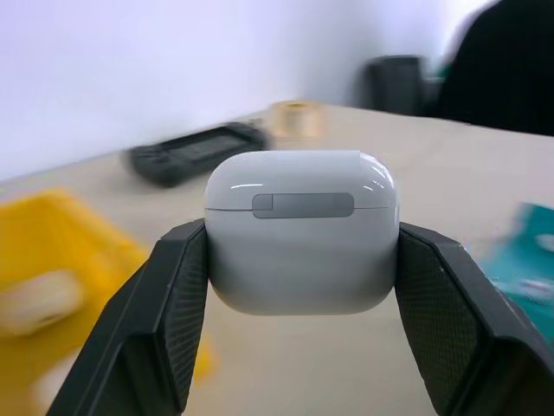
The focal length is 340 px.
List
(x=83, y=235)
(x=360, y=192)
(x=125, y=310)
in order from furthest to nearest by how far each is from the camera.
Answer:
(x=83, y=235), (x=360, y=192), (x=125, y=310)

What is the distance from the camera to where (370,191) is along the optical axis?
8.5 centimetres

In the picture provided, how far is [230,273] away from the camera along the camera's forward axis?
0.091 metres

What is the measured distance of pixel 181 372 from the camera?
0.067 metres

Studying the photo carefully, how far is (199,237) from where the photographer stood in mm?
89

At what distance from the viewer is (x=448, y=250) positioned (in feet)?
0.240

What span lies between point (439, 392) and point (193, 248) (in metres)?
0.061

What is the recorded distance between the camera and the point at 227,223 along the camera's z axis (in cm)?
8.8

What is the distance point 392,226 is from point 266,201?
3.2 cm

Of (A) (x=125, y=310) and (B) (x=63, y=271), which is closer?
(A) (x=125, y=310)

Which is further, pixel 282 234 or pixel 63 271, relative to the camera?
pixel 63 271

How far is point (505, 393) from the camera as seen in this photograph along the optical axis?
0.195 ft

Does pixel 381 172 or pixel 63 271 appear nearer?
pixel 381 172

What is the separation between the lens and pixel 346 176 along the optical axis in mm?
85

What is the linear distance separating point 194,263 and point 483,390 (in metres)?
0.064

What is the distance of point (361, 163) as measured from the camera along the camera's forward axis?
0.087m

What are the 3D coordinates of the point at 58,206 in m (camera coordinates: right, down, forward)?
(-0.150, -0.004, 0.245)

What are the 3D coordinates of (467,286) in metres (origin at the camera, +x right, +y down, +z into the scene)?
(0.036, 0.014, 0.063)

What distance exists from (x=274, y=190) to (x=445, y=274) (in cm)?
4.2

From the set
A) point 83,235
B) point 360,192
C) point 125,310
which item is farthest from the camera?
point 83,235

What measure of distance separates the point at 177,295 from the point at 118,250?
0.137 metres

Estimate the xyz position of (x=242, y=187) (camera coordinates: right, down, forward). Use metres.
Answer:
(-0.007, -0.006, 0.087)
